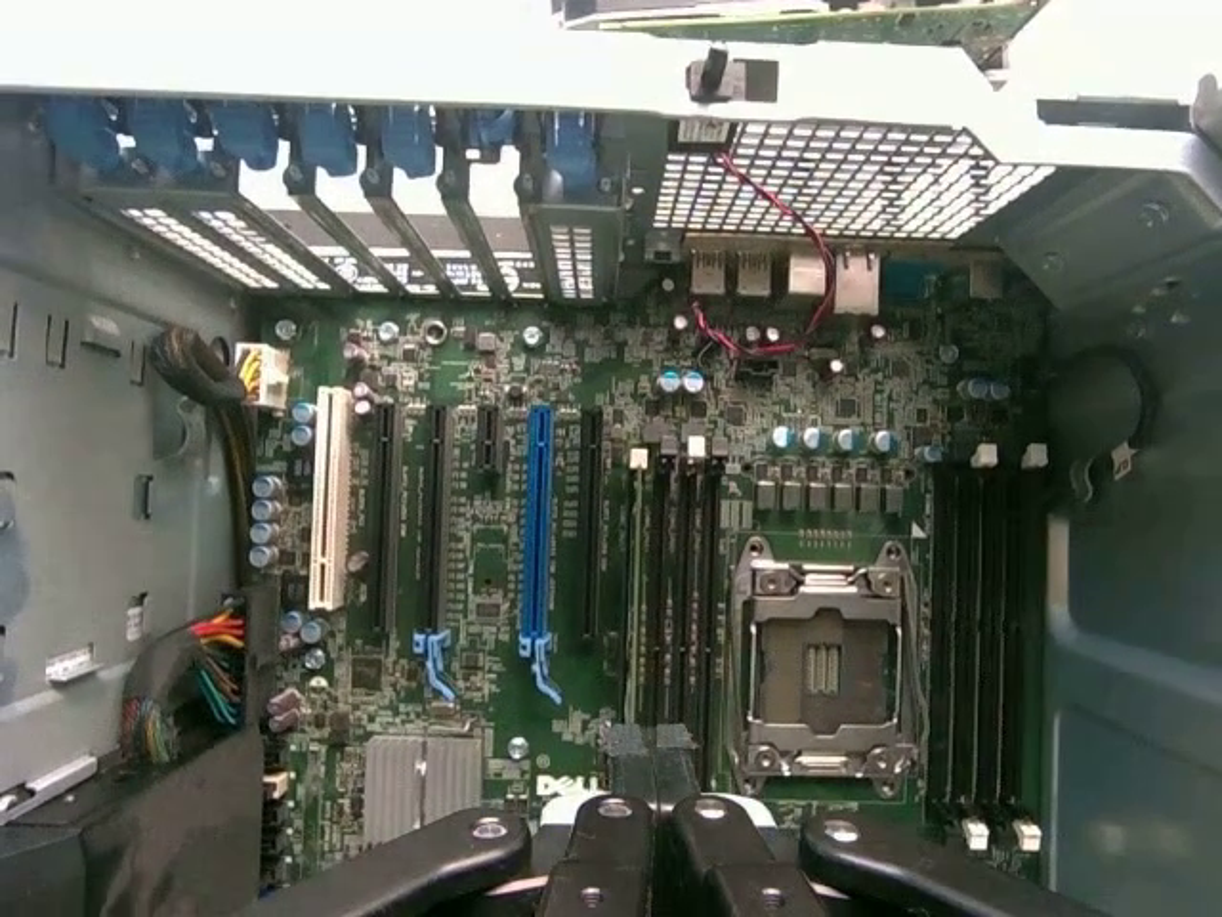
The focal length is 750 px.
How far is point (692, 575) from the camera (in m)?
0.303
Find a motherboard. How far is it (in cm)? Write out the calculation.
Location: (548, 530)
Edge pixels: (268, 576), (1026, 562)
Span in the image = √((1026 - 268)² + (576 - 562)²) = 758 px
Real span ≈ 30.7 cm
Depth = focal length × real span / span in the image = 750 × 30.7 / 758 = 30.4 cm
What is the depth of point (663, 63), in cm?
15.7
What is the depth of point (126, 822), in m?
0.198
